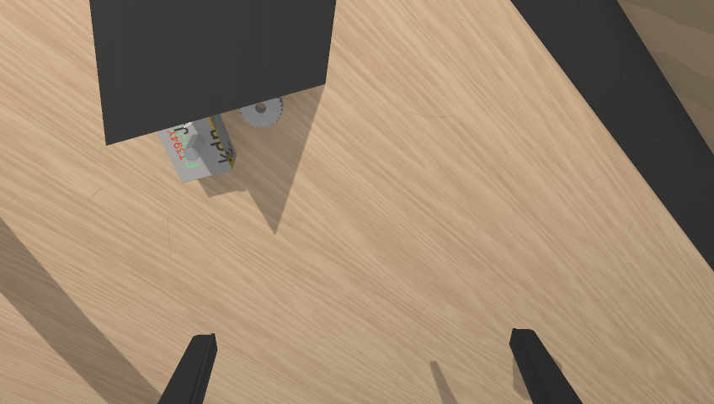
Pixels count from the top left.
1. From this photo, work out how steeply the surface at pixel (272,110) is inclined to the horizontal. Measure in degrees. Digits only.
0
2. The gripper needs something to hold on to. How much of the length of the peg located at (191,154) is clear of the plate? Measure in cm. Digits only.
2.4
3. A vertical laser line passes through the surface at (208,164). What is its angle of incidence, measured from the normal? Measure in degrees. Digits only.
0
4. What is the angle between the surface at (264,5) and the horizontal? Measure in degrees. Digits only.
51
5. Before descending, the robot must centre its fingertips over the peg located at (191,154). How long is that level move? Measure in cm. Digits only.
11.8
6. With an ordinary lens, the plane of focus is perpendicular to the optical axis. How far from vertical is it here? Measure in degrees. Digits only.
58
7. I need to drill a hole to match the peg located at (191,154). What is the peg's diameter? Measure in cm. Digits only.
1.1
